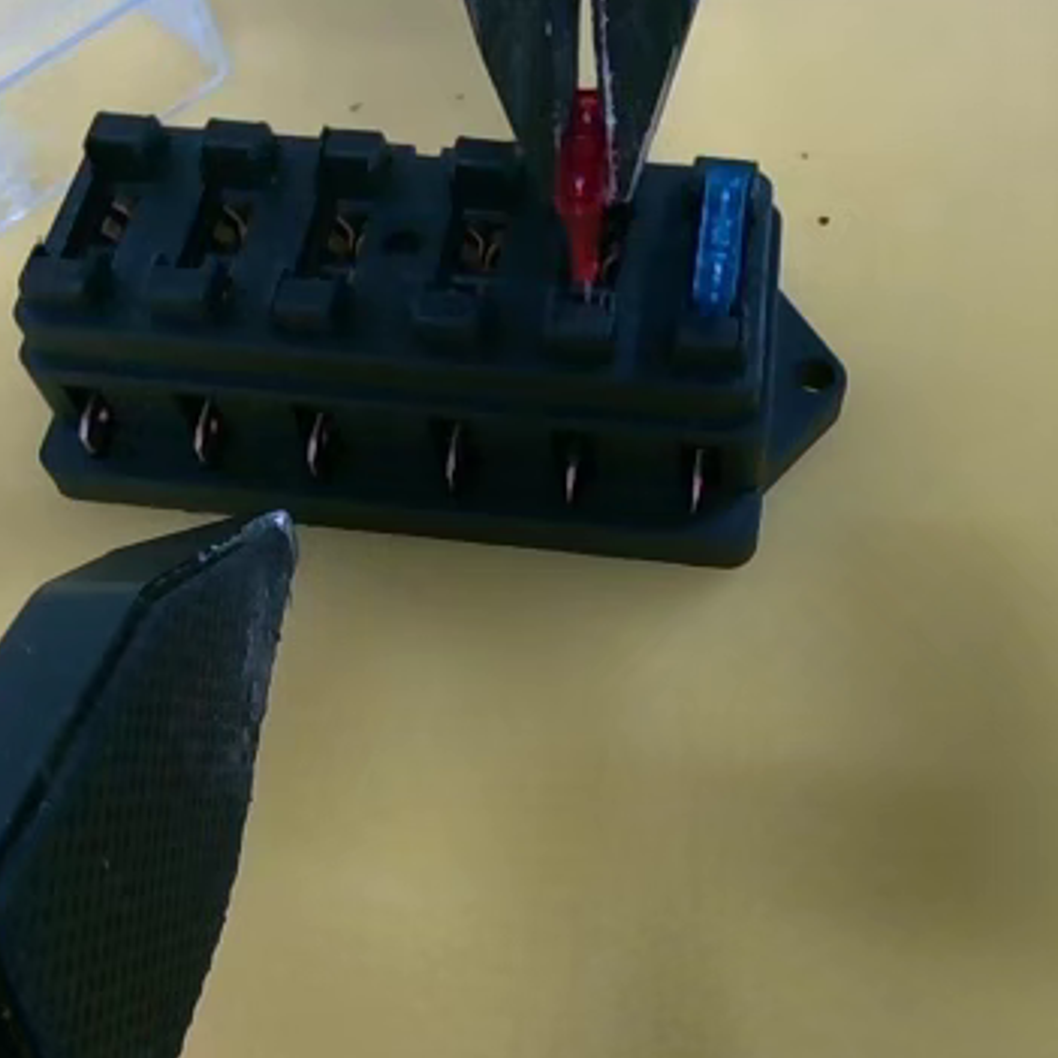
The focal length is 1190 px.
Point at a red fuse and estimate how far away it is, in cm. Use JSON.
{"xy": [589, 152], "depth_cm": 12.4}
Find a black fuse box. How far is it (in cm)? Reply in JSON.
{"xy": [339, 333], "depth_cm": 13.5}
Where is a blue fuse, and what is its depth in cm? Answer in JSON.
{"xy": [727, 182], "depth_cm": 13.4}
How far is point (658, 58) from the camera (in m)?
0.115
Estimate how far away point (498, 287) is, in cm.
13.6
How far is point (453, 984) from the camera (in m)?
0.119
